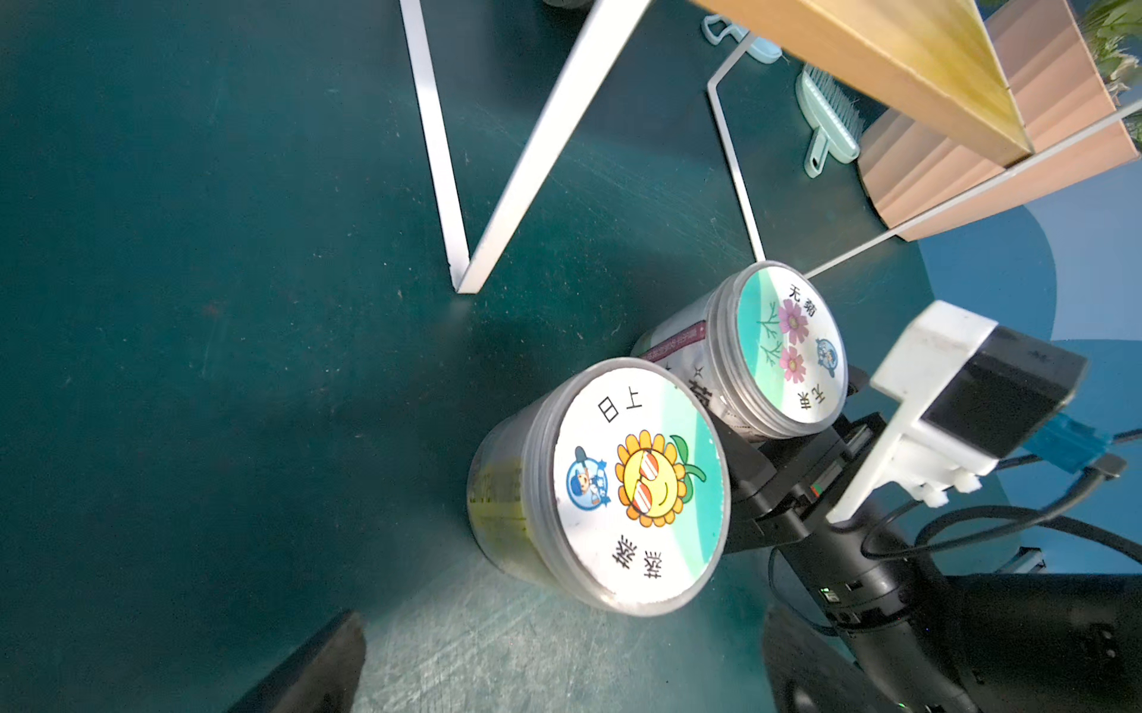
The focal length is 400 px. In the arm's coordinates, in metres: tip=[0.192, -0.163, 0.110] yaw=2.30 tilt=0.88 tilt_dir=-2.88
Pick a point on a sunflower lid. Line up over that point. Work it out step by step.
Sunflower lid: pixel (636, 469)
Spot straight below the gripper: (459, 561)
Error right in the picture ≈ 0.034 m
Error up in the picture ≈ 0.032 m
Picture right, in the arm's axes = (cos(yaw), sin(yaw)) = (cos(2.30), sin(2.30)) = (-0.666, 0.746)
Picture up, in the arm's axes = (-sin(yaw), cos(yaw)) = (-0.746, -0.666)
Move = error right * picture right + error up * picture up = 0.034 * (-0.666, 0.746) + 0.032 * (-0.746, -0.666) = (-0.047, 0.004) m
Target = tip + move = (0.192, -0.163) + (-0.047, 0.004) = (0.145, -0.159) m
Length of the move = sqrt((-0.047)^2 + 0.004^2) = 0.047 m
Lined up to begin with (within 0.02 m)? 0.047 >= 0.02, so no
